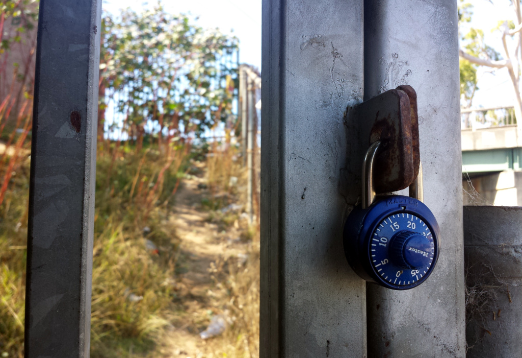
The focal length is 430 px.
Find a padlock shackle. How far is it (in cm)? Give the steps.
Pixel: (369, 175)
Edge pixels: (365, 208), (373, 142)
Apparent span = √((373 - 365)² + (208 - 142)²) = 66 px
Physical span ≈ 3.5 cm
Depth = focal length × physical span / apparent span = 430 × 3.5 / 66 = 22.8 cm
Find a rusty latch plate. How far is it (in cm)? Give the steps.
Pixel: (393, 135)
Edge pixels: (389, 90), (397, 189)
Apparent span = √((397 - 389)² + (189 - 90)²) = 99 px
Physical span ≈ 5.1 cm
Depth = focal length × physical span / apparent span = 430 × 5.1 / 99 = 22.2 cm
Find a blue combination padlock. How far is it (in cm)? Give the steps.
Pixel: (391, 234)
Edge pixels: (370, 147), (406, 289)
Apparent span = √((406 - 370)² + (289 - 147)²) = 146 px
Physical span ≈ 7.5 cm
Depth = focal length × physical span / apparent span = 430 × 7.5 / 146 = 22.1 cm
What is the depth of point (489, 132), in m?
0.334
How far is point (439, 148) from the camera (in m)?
0.254
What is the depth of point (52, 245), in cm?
22.9
